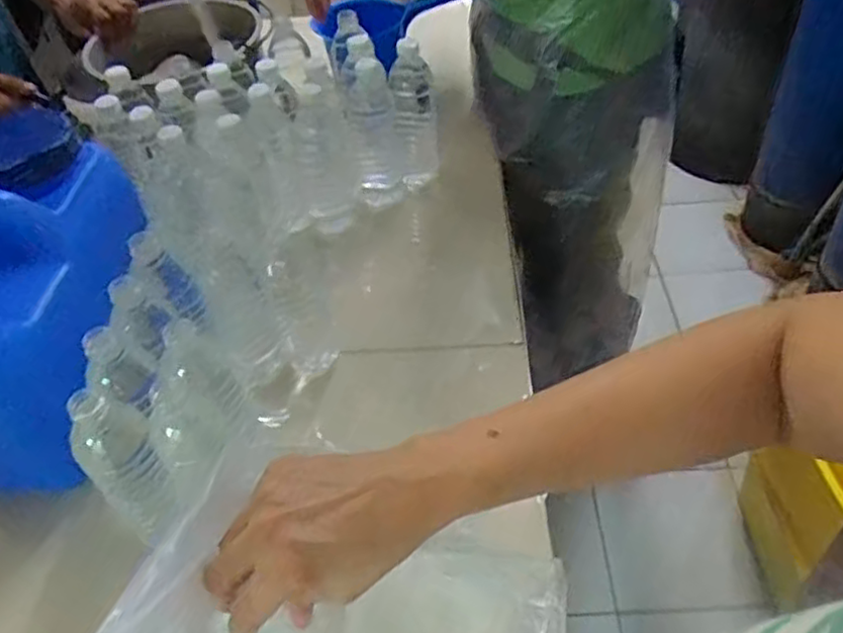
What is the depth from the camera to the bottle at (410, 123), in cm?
97.5
